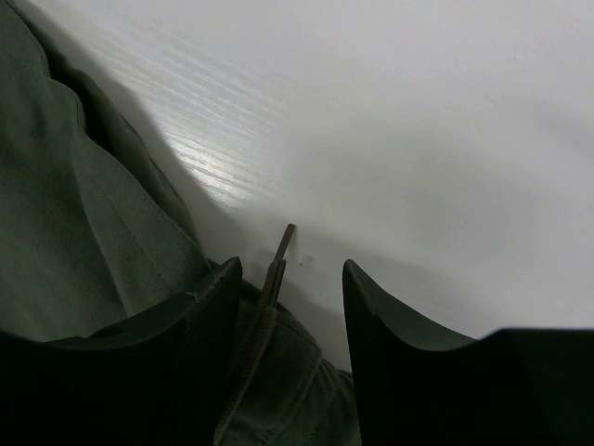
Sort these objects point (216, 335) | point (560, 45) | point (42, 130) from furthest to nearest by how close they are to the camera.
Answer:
1. point (560, 45)
2. point (42, 130)
3. point (216, 335)

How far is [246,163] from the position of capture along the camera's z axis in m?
0.167

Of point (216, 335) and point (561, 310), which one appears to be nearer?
point (216, 335)

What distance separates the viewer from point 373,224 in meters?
0.173

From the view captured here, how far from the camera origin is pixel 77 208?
0.152 meters

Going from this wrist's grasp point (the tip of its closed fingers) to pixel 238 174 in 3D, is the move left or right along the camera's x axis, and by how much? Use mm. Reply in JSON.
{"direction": "left", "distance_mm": 25}

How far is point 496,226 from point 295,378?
11.9 cm

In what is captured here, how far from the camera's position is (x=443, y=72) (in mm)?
168

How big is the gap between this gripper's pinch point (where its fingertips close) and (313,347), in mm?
44

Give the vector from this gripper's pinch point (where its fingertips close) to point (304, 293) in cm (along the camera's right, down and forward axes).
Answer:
(0.6, 1.6, 2.6)

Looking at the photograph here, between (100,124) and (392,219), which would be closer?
(100,124)

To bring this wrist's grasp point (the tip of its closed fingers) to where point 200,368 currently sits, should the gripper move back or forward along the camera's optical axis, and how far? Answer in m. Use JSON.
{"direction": "back", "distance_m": 0.057}

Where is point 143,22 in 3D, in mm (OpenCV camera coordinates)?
(-71, -87, 159)

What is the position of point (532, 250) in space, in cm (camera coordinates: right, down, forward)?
(11.2, 1.5, 17.9)

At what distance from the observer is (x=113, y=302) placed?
0.157m

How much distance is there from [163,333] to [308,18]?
0.146m

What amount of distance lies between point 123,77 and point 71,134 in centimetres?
3.6

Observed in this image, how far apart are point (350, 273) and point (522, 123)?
117 millimetres

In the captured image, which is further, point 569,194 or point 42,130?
point 569,194

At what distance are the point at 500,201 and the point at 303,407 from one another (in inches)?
5.26

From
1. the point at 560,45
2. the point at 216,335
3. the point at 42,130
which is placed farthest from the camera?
the point at 560,45

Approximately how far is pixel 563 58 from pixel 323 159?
123 mm

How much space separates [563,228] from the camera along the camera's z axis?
178mm

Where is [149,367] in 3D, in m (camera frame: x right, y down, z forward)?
(-0.027, 0.026, 0.063)

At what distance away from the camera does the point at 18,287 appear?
0.506 feet

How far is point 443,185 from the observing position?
0.173 m

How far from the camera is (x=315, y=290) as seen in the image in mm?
175
